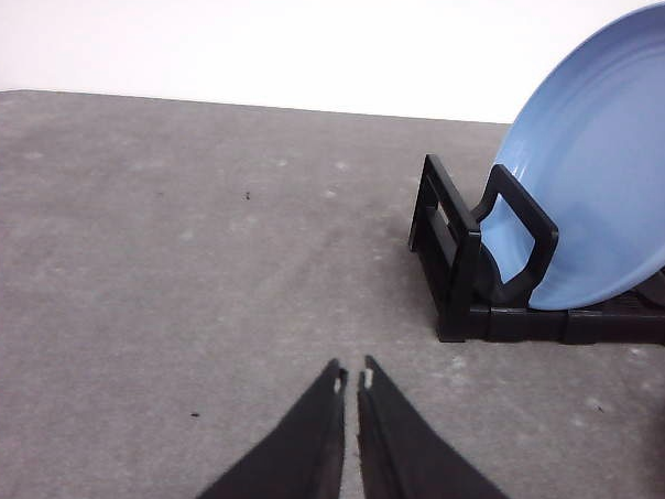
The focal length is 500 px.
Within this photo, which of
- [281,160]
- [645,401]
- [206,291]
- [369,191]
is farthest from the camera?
[281,160]

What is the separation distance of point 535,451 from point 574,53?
0.28 meters

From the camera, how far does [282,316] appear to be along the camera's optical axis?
322 millimetres

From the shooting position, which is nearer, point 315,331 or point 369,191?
point 315,331

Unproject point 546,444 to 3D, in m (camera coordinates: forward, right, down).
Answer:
(0.252, 0.109, 0.100)

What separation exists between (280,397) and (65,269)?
186mm

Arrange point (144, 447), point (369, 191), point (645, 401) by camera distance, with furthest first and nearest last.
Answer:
1. point (369, 191)
2. point (645, 401)
3. point (144, 447)

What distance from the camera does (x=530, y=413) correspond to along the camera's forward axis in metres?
0.27

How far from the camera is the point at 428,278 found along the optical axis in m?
0.37

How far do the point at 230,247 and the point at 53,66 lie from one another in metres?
0.47

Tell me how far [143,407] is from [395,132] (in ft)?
1.63

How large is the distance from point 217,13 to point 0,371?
523 mm

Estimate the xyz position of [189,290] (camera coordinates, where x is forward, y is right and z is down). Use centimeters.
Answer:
(33.8, -9.5, 2.7)

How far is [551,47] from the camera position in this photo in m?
0.67

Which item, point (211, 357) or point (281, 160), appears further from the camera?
point (281, 160)

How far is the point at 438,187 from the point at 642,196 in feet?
0.40

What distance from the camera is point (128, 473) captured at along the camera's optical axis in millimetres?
224

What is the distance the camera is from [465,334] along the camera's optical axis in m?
0.31

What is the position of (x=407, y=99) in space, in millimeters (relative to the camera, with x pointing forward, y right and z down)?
(705, 107, -212)

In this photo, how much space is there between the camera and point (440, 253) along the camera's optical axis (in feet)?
1.09

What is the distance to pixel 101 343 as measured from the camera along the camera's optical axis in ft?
0.95

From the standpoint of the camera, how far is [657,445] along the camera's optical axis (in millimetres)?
255

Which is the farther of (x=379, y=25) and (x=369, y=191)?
(x=379, y=25)
